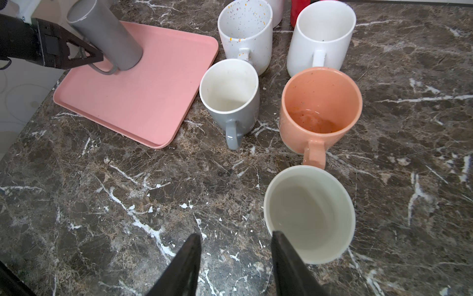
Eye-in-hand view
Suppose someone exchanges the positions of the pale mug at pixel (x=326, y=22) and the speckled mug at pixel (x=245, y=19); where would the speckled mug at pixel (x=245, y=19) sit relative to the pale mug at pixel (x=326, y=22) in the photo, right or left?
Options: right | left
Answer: right
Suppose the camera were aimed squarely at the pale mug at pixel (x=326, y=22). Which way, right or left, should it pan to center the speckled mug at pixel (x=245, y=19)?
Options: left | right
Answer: left
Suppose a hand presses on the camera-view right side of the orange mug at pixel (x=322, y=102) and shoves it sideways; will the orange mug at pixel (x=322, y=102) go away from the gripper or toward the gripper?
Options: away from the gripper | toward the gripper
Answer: toward the gripper
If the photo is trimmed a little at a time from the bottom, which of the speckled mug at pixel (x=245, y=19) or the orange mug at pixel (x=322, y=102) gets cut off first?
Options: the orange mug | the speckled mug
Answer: the orange mug
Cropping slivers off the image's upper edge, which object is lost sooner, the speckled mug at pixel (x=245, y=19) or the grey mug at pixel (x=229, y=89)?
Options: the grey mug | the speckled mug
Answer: the speckled mug
